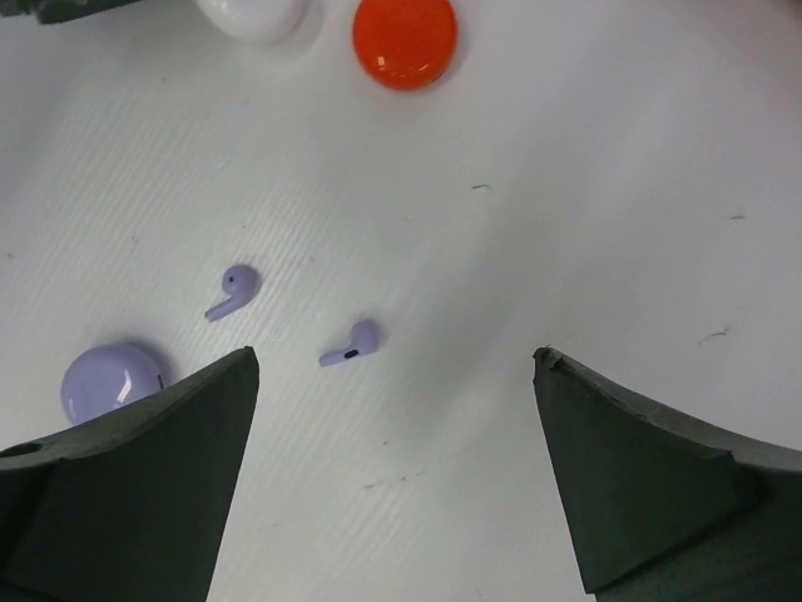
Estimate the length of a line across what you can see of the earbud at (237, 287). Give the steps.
True size ≈ 2.8 cm
Edges: (225, 315), (248, 266)
Size in pixels = √((248 - 225)² + (315 - 266)²) = 54 px
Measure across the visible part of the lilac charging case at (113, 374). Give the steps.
True size ≈ 4.6 cm
Edges: (61, 396), (152, 359)
Size in pixels = √((152 - 61)² + (396 - 359)²) = 98 px
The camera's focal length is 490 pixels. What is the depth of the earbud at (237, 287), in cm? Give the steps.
Depth = focal length · true size / size in pixels = 490 · 2.8 / 54 = 25.4 cm
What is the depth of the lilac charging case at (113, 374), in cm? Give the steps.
Depth = focal length · true size / size in pixels = 490 · 4.6 / 98 = 23.0 cm
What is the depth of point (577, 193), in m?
0.237
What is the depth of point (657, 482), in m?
0.080
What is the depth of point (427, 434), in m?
0.248
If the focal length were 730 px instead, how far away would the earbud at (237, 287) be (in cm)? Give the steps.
Depth = focal length · true size / size in pixels = 730 · 2.8 / 54 = 37.9 cm
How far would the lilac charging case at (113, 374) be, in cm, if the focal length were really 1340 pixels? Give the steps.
Depth = focal length · true size / size in pixels = 1340 · 4.6 / 98 = 62.9 cm
